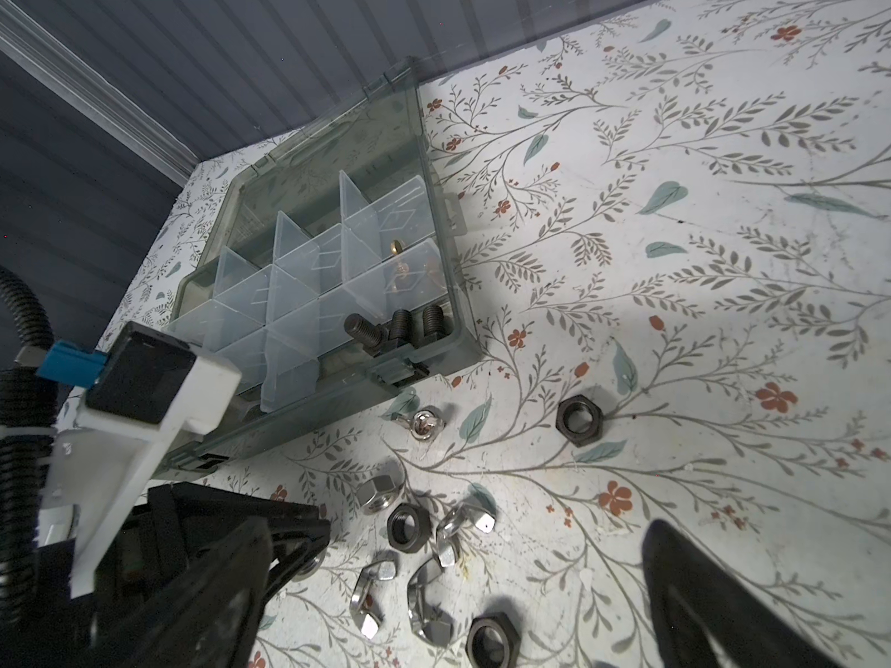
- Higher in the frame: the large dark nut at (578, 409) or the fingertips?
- the large dark nut at (578, 409)
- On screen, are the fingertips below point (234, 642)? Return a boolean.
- false
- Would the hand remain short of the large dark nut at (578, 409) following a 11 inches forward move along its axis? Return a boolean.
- false
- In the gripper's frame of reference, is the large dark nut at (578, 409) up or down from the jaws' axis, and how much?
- down by 1.9 inches
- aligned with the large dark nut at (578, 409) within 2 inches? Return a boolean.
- false
